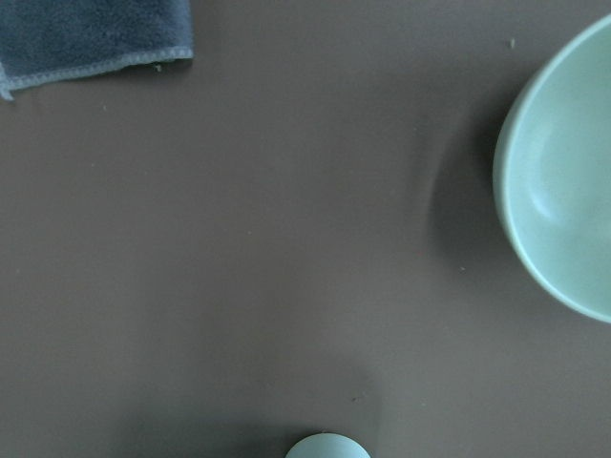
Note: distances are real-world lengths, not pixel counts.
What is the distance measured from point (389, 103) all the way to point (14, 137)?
0.686ft

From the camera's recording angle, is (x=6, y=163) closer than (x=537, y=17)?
No

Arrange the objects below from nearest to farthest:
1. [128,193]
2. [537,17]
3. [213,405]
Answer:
[537,17] → [128,193] → [213,405]

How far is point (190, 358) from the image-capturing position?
272 mm

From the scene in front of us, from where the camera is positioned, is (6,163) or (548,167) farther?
(6,163)

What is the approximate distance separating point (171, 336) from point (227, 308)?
0.132ft

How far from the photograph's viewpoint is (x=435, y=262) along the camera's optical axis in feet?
0.823

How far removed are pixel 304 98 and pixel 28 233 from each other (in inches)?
7.09

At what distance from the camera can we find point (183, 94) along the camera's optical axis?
23.8 cm

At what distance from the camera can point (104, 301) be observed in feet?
0.875

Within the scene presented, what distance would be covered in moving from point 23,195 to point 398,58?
0.224 meters

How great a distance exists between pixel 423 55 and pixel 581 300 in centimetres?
13.9

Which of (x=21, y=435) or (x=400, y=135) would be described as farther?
(x=21, y=435)

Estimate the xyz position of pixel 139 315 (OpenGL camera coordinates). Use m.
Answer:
(-0.101, -0.053, -0.268)

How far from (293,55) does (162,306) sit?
0.163m

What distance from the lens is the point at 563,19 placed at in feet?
0.722

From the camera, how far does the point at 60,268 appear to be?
0.264m

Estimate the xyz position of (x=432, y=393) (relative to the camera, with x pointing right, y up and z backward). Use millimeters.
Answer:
(77, -101, -268)

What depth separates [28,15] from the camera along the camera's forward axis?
22.6cm

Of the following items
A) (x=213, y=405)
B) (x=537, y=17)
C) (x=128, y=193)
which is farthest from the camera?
(x=213, y=405)

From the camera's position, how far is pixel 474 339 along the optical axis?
25.9 cm

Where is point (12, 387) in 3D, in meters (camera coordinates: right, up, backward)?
(-0.189, -0.103, -0.283)

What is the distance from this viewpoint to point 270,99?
9.31 inches
